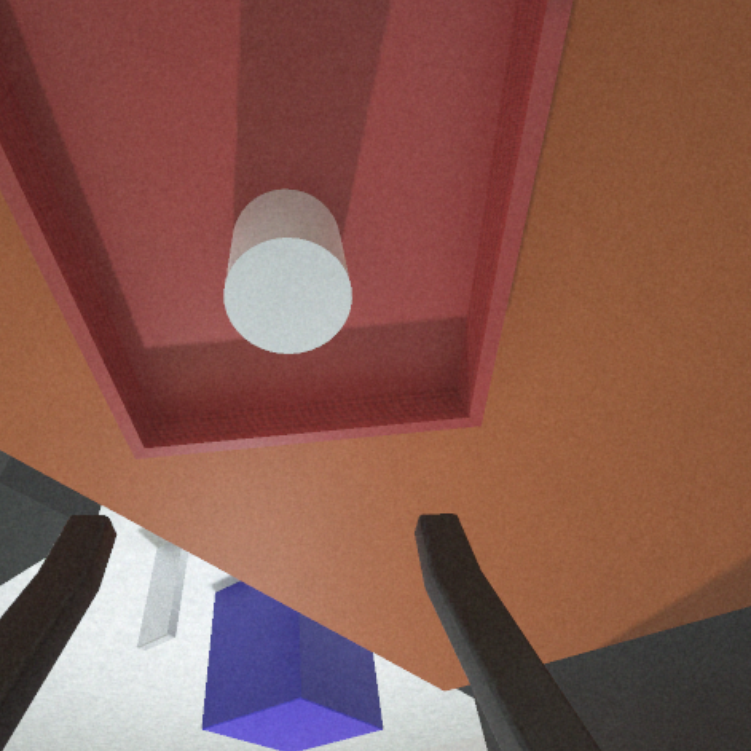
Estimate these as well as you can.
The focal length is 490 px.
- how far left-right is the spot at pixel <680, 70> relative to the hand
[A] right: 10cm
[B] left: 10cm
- [A]
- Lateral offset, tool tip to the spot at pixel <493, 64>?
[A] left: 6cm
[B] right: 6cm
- [B]
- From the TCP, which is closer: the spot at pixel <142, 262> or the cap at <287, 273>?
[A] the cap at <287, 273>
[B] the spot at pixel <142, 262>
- [A]
